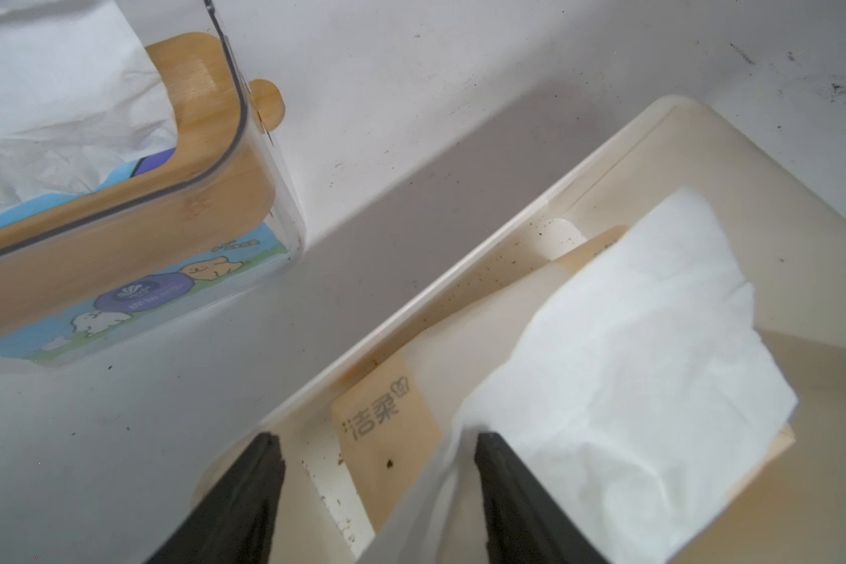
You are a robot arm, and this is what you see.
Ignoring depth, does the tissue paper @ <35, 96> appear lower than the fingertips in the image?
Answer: No.
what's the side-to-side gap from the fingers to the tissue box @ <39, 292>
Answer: Left 13.5 centimeters.
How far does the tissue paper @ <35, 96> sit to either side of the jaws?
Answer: Left 12.0 centimeters.
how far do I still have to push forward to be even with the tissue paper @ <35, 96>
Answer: About 6.7 centimeters.
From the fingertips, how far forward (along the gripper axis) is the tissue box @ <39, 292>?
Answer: About 5.1 centimeters.
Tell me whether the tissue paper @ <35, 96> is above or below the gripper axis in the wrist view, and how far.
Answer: Up 8.1 centimeters.
